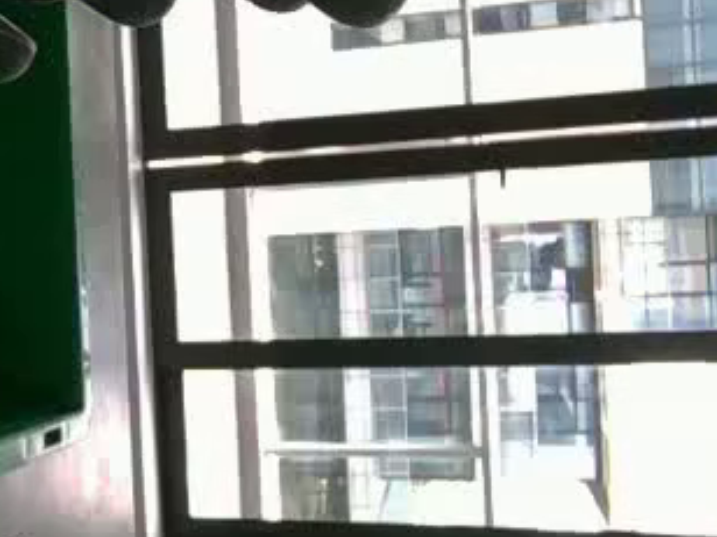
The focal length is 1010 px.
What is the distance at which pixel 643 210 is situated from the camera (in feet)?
10.522

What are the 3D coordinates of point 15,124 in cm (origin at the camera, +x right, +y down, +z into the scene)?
(-17.9, -7.6, 50.7)

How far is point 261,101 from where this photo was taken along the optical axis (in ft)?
11.050

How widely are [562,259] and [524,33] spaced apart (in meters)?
0.696

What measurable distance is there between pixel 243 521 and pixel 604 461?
1150 mm

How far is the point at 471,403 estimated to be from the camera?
330.4 cm

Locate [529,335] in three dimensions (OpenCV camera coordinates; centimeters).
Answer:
(49.5, 20.5, 326.3)

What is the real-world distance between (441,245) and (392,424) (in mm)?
593

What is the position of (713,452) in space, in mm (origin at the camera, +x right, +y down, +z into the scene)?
(985, 528, 3187)

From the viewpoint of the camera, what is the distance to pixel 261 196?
11.142 ft

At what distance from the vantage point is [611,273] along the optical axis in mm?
3223

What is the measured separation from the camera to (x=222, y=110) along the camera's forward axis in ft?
11.114

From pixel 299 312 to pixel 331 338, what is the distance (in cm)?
13.6

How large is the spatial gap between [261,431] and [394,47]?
4.360ft

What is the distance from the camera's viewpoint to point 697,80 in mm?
3176

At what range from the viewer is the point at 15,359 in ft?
1.666

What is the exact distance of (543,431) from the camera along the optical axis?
3.265m

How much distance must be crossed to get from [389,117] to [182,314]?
0.955m
